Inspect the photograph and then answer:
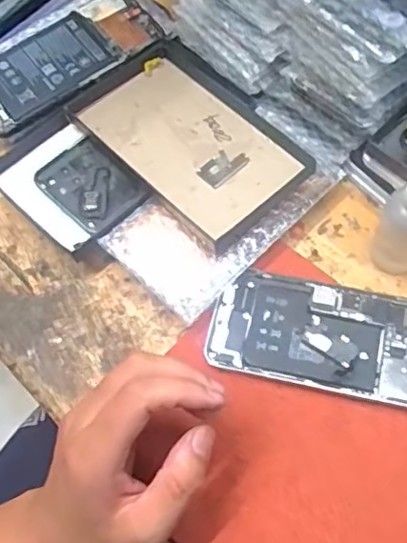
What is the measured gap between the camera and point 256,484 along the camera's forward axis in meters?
0.37

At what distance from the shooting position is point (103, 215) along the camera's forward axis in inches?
17.83

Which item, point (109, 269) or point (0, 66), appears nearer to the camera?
point (109, 269)

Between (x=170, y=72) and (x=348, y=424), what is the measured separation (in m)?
0.31

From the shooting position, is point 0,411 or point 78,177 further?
point 0,411

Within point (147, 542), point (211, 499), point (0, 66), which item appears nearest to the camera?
point (147, 542)

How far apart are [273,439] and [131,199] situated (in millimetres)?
201

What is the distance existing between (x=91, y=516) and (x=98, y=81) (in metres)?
0.34

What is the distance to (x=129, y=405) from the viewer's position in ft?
1.00

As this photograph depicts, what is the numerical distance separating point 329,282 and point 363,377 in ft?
0.25

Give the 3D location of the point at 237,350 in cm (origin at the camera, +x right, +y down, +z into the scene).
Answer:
(2.3, 5.3, 40.9)

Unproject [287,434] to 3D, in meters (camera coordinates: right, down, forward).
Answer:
(0.054, 0.105, 0.385)

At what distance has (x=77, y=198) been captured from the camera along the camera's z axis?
459 millimetres

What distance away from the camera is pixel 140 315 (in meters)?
0.44

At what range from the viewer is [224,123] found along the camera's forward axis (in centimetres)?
47.2

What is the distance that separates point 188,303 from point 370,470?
0.525 feet

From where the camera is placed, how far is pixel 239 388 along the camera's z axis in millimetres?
398

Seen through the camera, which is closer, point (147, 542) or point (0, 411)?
point (147, 542)

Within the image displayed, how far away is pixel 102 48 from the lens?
0.52 meters

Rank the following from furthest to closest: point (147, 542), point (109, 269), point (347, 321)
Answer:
point (109, 269), point (347, 321), point (147, 542)

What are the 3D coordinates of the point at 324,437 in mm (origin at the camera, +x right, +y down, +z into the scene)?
(77, 106, 382)

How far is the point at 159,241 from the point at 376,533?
0.773ft

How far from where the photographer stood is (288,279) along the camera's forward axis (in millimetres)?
433
